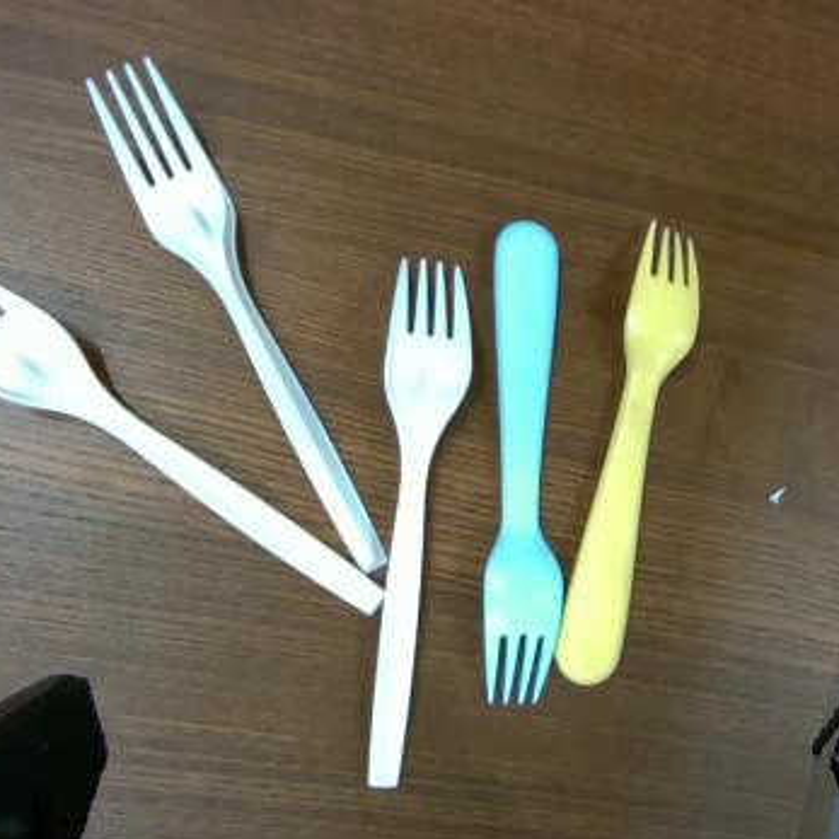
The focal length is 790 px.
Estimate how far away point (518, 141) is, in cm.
27.6
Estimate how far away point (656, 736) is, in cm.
25.7
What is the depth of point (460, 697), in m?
0.248
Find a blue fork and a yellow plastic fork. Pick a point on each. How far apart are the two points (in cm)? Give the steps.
Blue fork: at (525, 583), depth ~ 24.6 cm
Yellow plastic fork: at (663, 293), depth ~ 26.5 cm
Difference in the image plane ~ 10.6 cm
Depth difference = 26.5 - 24.6 = 1.9 cm
Total distance = sqrt(difference in the image plane**2 + depth difference**2) = sqrt(10.6**2 + 1.9**2) = 10.8 cm
